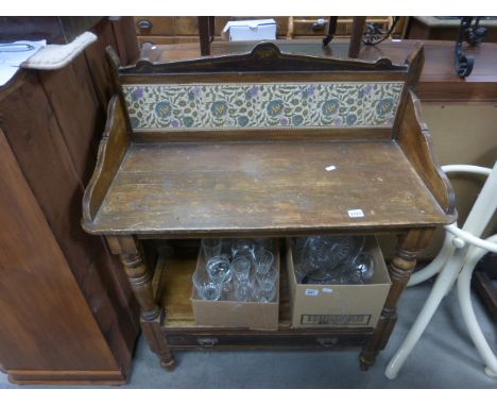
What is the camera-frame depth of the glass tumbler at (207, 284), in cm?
110.7
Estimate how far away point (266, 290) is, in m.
1.104
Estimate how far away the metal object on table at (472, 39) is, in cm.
112.7
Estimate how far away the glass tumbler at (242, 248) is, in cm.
117.2
